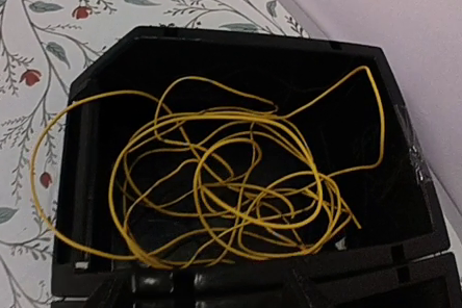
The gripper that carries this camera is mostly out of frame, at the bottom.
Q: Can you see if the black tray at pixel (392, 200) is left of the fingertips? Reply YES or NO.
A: NO.
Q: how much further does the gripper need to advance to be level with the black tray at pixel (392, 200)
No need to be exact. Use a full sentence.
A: The approach depth from the fingertips to the black tray at pixel (392, 200) is about 6 centimetres.
